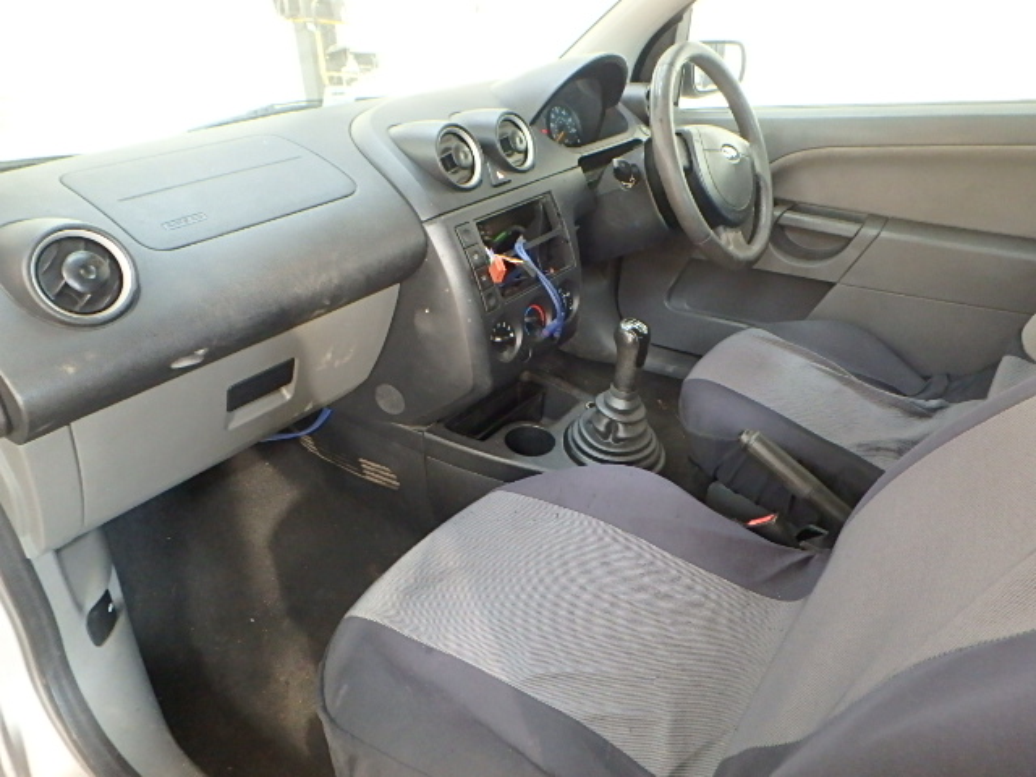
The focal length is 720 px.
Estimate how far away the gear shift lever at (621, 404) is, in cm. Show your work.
Opposite edges: (627, 318), (627, 466)
Real size ~ 21.5 cm
Apparent size = 466 - 318 = 148 px
Distance from the camera = focal length * real size / apparent size = 720 * 21.5 / 148 = 104.6 cm
